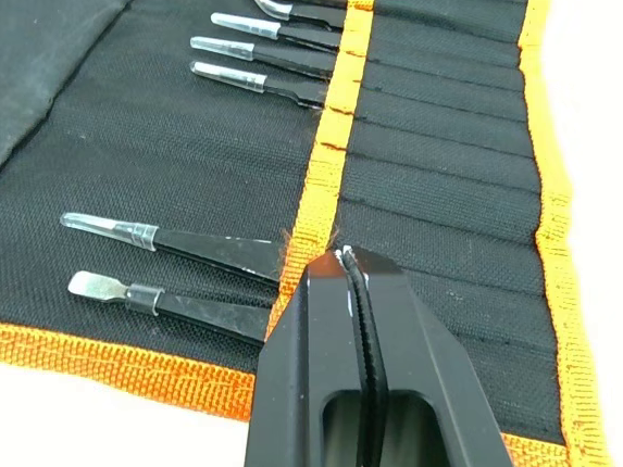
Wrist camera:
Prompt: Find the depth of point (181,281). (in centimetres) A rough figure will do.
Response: The camera is 11 cm from point (181,281).

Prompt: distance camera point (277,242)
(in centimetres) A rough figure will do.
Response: Maybe 12 cm.

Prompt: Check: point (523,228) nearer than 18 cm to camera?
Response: yep

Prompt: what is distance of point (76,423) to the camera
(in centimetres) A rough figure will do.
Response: Estimated at 10 cm.

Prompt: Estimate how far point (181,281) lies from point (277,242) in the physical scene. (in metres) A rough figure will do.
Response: I get 0.03 m.

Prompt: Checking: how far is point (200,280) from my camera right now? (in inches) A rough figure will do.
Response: I'd estimate 4 in.

